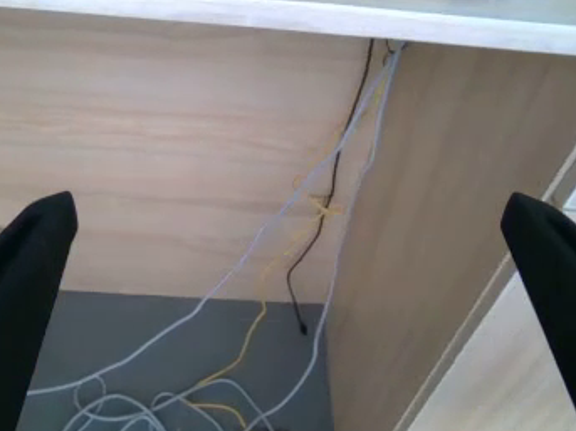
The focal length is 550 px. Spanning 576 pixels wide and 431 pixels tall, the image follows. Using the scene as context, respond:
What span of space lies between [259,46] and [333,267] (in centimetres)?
54.9

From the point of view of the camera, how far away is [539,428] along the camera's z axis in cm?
77.0

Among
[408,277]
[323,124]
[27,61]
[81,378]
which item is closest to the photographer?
[408,277]

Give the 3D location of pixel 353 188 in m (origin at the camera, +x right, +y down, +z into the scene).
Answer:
(0.124, -0.050, 1.093)

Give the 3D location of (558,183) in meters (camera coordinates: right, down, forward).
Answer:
(0.217, -0.025, 0.471)

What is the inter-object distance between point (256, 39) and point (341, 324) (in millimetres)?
585

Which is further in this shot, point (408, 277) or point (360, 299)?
point (360, 299)

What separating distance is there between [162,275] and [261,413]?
0.375 metres

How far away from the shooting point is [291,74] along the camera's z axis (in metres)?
0.926

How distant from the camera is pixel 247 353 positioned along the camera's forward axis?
1.250 m

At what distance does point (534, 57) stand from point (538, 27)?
0.189 metres

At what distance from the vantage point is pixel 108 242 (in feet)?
3.914

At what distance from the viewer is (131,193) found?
1097 mm

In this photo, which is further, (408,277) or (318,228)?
(318,228)

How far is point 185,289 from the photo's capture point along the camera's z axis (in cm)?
131.5

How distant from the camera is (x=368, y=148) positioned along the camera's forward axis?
40.27 inches

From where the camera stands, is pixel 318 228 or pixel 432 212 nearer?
pixel 432 212

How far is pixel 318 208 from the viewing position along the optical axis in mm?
1129

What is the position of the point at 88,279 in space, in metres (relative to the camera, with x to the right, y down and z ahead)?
(-0.457, 0.147, 1.277)

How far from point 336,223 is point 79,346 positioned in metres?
0.617

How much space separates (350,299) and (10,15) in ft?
2.482

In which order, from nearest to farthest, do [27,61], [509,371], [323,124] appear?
[509,371]
[27,61]
[323,124]

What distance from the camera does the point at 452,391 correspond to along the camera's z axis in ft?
2.253
